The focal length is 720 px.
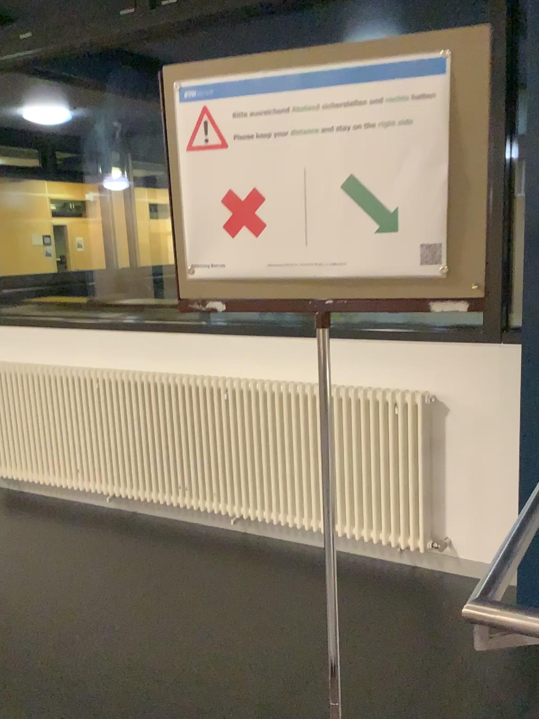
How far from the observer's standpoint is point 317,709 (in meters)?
2.36

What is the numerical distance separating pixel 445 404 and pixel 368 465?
18.3 inches

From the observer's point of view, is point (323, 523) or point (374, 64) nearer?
point (374, 64)

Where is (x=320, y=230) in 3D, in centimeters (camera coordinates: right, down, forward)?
(8, -19, 109)

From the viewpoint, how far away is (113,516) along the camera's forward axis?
4.13 m

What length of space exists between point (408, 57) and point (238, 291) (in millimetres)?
423

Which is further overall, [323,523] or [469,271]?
[323,523]

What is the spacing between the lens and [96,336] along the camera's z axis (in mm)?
4195

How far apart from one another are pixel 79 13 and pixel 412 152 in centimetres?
350

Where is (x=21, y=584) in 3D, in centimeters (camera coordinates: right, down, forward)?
(-114, 103, 333)

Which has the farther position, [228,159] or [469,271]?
[228,159]

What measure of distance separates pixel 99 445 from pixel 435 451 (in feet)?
6.47

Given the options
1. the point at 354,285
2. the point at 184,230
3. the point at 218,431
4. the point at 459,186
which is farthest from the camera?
the point at 218,431

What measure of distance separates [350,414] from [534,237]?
3.78 ft

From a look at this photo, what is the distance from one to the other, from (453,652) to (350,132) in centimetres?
218

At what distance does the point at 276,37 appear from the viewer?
333 centimetres

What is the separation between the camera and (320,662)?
103 inches

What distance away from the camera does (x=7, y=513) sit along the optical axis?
4263mm

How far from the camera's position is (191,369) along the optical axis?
3792 mm

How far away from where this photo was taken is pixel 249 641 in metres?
2.77

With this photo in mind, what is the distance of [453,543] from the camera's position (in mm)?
3279

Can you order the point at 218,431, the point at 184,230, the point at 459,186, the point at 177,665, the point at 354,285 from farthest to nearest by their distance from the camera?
1. the point at 218,431
2. the point at 177,665
3. the point at 184,230
4. the point at 354,285
5. the point at 459,186

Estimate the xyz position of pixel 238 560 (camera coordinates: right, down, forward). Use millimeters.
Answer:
(-150, 989, 3539)
